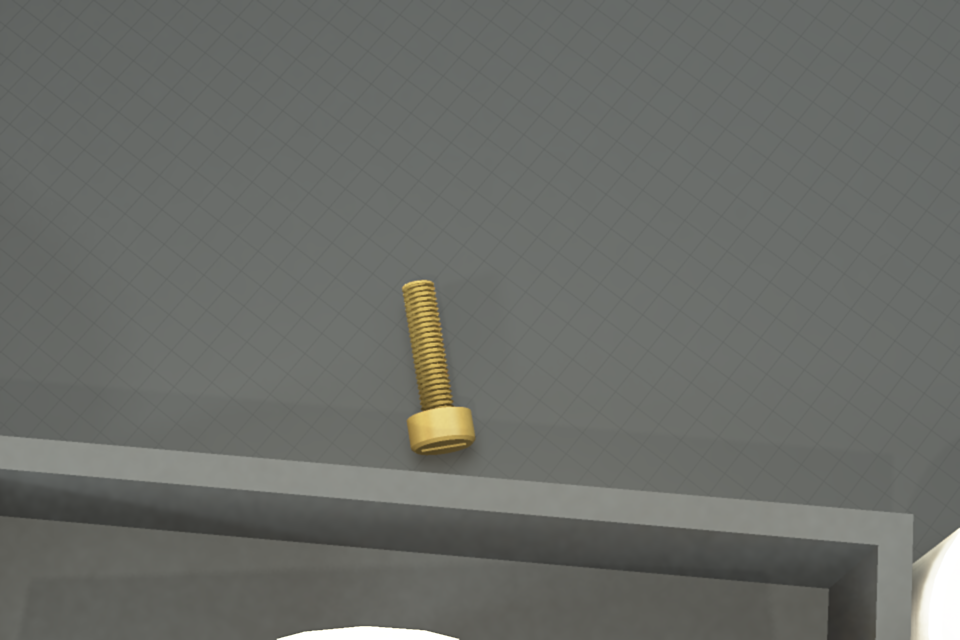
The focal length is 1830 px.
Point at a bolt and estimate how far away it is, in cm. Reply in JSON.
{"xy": [432, 379], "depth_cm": 53.1}
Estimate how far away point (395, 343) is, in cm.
54.9
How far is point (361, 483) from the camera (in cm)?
46.0
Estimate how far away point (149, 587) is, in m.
0.53
